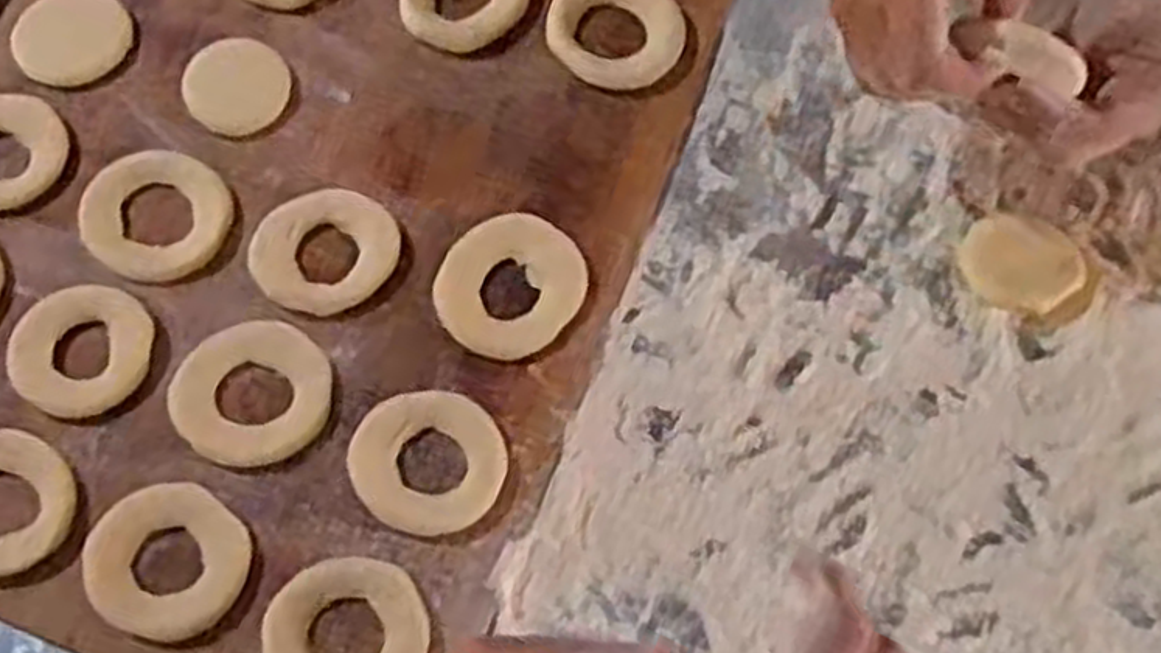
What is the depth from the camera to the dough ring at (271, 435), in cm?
60.9
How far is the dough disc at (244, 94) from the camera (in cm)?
69.1
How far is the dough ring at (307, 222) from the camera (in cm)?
64.3
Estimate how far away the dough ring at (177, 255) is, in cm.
65.5
